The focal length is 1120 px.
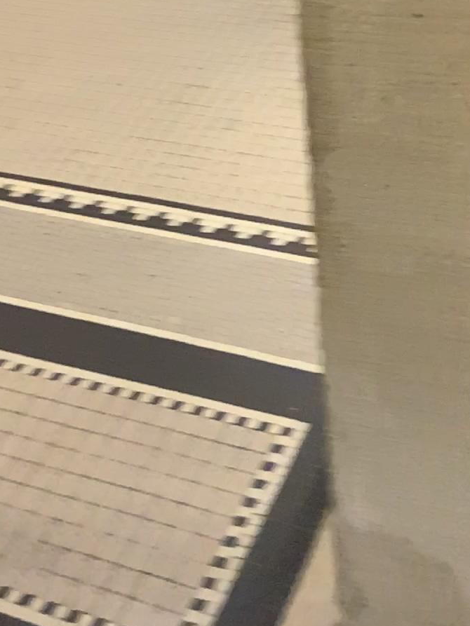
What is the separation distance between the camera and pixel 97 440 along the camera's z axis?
1.91 m

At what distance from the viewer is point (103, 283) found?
7.35 ft

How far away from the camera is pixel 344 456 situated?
43.3 inches

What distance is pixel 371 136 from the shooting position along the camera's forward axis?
33.4 inches

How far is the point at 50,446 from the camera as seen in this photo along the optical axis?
1.91 meters

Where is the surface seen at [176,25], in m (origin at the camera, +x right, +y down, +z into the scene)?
(-0.16, -0.80, 3.09)

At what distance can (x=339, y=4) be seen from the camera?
2.56ft

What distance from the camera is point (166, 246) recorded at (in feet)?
7.59

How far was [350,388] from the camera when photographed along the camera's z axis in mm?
1035

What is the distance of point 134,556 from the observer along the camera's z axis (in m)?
1.73
